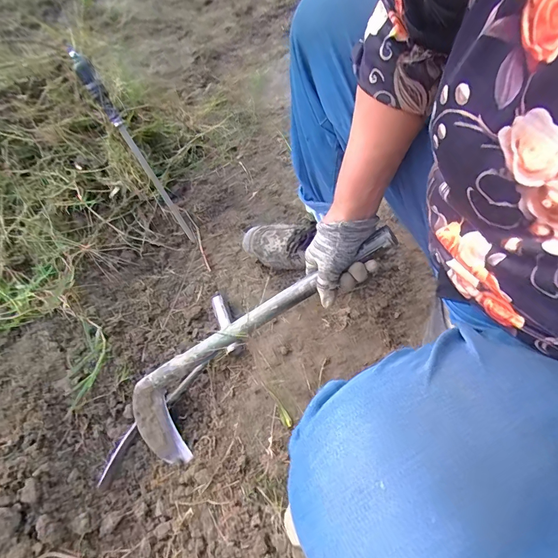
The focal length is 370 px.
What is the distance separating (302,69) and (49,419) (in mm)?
634

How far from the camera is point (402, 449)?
0.165 m

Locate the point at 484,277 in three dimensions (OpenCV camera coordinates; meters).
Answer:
(0.139, -0.001, 0.254)

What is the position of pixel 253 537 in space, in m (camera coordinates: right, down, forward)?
(-0.033, 0.334, 0.485)

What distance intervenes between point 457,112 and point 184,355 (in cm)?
47.2

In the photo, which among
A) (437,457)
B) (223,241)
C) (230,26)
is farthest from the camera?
(230,26)

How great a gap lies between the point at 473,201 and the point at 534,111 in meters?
0.060

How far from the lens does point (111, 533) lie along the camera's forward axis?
544 mm

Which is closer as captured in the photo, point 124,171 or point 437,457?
point 437,457

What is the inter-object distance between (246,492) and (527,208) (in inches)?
19.65

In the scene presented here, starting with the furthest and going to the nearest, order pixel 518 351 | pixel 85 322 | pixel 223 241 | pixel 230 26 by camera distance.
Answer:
1. pixel 230 26
2. pixel 223 241
3. pixel 85 322
4. pixel 518 351

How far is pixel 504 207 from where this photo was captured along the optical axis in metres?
0.212

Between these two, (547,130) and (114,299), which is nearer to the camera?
(547,130)

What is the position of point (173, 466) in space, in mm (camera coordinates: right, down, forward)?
(-168, 297, 594)

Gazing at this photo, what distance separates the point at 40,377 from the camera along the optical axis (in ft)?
2.063

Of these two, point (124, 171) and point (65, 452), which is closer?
point (65, 452)

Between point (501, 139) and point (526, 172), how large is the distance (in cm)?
2.1

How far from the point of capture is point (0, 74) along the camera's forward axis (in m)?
0.725

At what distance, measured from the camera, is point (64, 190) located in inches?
27.25

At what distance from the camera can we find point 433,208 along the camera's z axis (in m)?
0.326

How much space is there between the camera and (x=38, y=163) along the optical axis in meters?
0.732

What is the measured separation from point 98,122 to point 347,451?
79.3 cm

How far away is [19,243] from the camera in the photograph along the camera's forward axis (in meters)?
0.725
